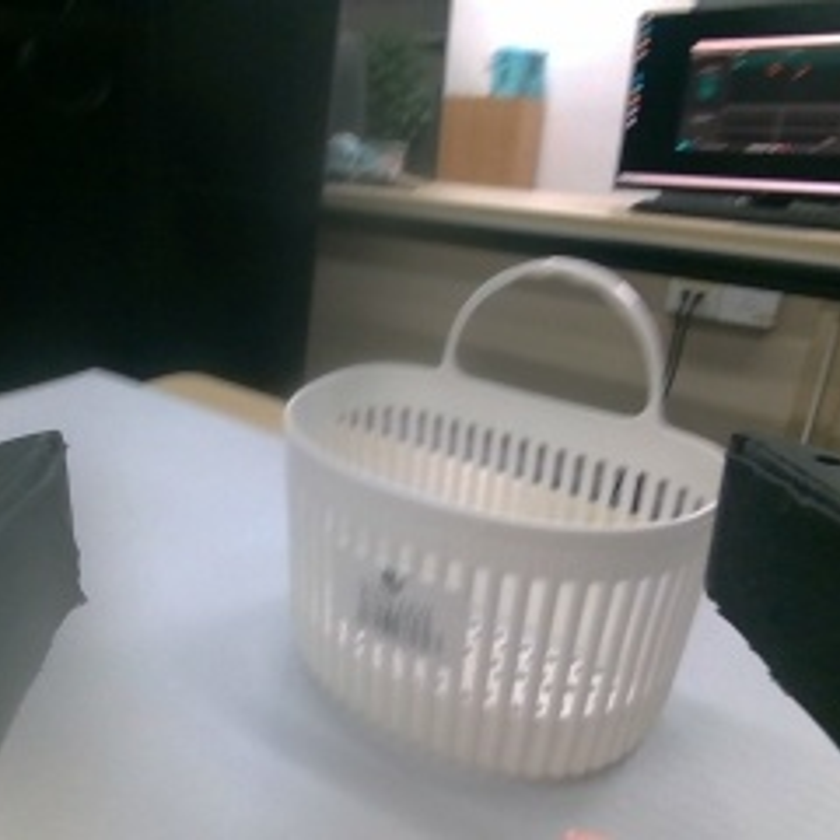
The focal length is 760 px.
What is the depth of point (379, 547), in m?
0.237
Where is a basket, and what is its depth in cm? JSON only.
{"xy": [505, 579], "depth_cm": 21.9}
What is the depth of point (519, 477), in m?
0.322
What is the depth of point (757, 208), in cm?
152.9
